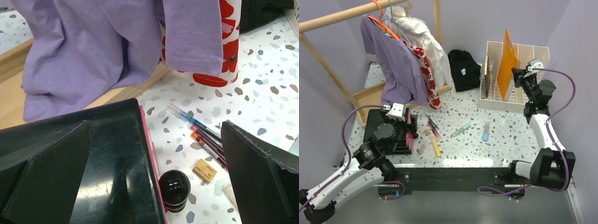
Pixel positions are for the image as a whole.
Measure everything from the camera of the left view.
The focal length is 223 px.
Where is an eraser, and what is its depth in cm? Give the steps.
Pixel: (204, 170)
Edges: (195, 163), (213, 178)
Span in pixels = sqrt((213 - 195)^2 + (178 - 163)^2) = 23 px
Actual span: about 3.5 cm
Distance = focal length * actual span / span in pixels = 223 * 3.5 / 23 = 33.9 cm
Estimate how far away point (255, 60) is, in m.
0.478
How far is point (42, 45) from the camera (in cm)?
39.9
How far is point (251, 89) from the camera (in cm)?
43.8
